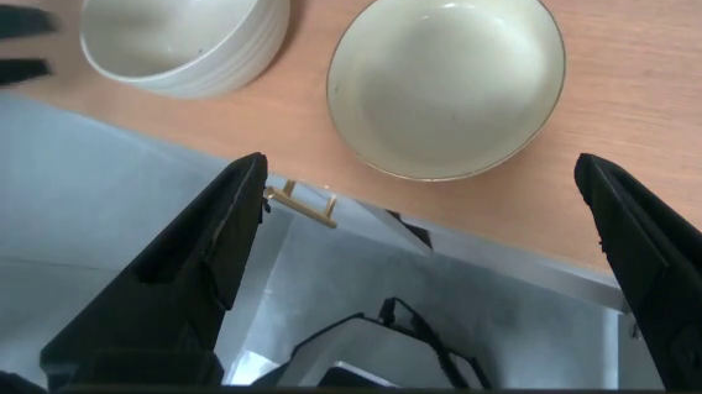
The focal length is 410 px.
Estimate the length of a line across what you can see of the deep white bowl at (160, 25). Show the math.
Actual size ≈ 13.8 cm
Opposite edges: (79, 25), (288, 25)
Size in pixels = 288 - 79 = 209 px
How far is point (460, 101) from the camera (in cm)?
25.9
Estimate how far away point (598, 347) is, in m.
0.817
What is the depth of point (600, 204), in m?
0.110
